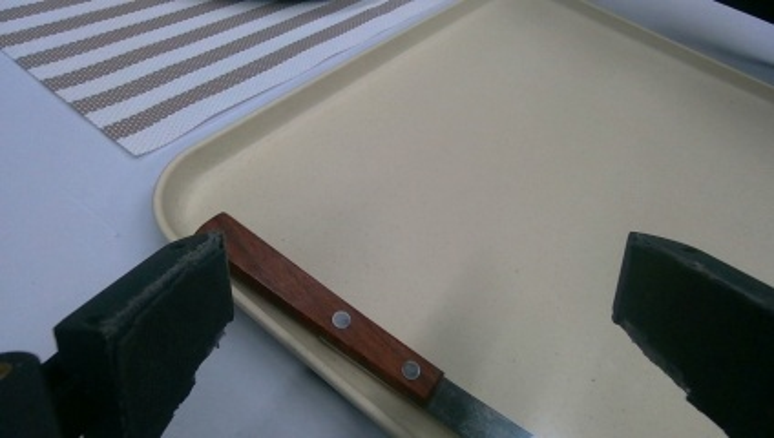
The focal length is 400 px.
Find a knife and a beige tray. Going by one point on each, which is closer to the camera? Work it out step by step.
Knife: pixel (265, 269), depth ≈ 13.7 cm
Beige tray: pixel (453, 176), depth ≈ 19.8 cm
Depths: 13.7 < 19.8
Closer: knife
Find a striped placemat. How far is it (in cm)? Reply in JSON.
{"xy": [152, 64], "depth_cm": 20.9}
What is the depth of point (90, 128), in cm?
17.6
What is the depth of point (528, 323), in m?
0.156
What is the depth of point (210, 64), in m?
0.218
